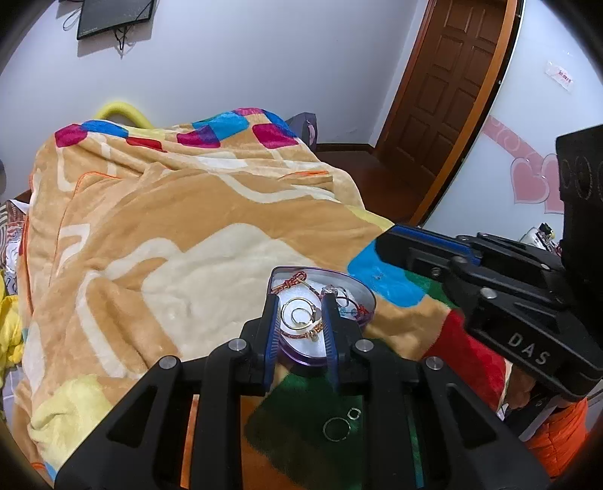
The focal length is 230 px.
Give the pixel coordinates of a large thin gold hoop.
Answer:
[298,315]

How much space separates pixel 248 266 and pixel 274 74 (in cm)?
136.7

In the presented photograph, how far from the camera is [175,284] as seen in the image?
0.669ft

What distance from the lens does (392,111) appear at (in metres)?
1.709

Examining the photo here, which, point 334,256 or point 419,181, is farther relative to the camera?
point 419,181

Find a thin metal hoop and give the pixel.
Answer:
[337,429]

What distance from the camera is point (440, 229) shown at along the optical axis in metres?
1.106

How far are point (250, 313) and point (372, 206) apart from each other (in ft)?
4.581

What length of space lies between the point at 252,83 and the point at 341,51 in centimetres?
67.6

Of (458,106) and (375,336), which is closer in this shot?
(375,336)

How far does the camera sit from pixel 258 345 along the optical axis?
0.262ft

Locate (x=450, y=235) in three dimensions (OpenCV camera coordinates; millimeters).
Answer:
(792, -39, 1052)

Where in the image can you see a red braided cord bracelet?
(294, 281)

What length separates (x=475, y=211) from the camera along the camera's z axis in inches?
35.16

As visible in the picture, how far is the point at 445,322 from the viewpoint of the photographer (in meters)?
0.220

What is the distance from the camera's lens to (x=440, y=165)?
1.496 m

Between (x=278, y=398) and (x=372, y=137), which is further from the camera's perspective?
(x=372, y=137)

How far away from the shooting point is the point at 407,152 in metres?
1.734

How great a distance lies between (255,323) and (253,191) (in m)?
0.247

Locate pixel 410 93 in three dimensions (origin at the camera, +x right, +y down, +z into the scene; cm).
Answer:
(90.2, -124.6, 148.4)

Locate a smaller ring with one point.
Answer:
(354, 414)
